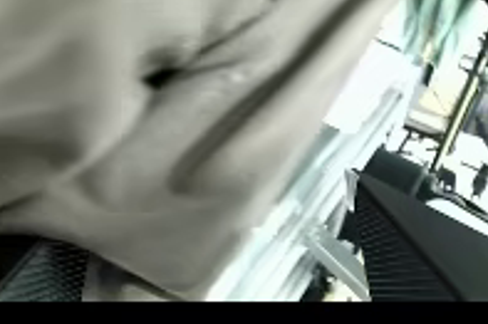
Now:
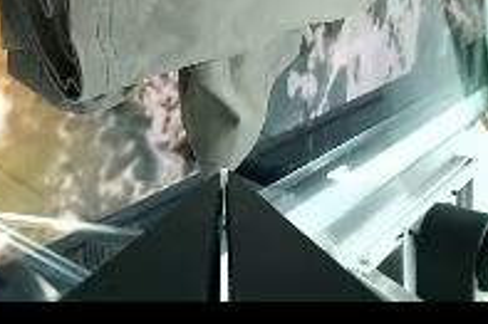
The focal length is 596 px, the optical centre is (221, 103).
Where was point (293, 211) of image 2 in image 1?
[279, 203]
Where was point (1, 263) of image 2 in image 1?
out of view
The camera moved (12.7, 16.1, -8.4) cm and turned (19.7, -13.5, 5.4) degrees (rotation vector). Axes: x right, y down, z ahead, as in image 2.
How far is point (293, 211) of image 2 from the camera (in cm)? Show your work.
Match in image 1: (279, 203)
Lens distortion: small
With the camera's turn undone = (279, 203) rotated by (-19.7, 13.5, -5.4) degrees = (469, 436)
Disparity in y = 436 − 211 = 225 px
Pixels from centre = 436 − 103 = 333 px
Depth = (focal length × move down − pixels from centre × move ahead) ÷ disparity = (596 × 16.1 − 333 × (-8.4)) ÷ 225 = (9595.6 − (-2797.2)) ÷ 225 = 12392.8 ÷ 225 = 55.1 cm
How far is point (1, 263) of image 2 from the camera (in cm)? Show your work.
Match in image 1: out of view, so can't triangulate
Depth by eye ≈ 34.6 cm
